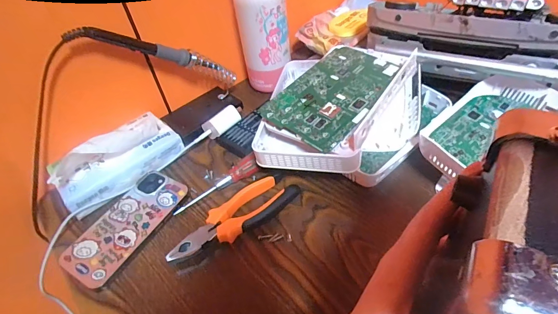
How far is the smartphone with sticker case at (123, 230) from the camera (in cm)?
38.2
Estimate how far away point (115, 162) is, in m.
0.38
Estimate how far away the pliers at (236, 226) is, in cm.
36.6
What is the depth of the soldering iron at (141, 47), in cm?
43.3
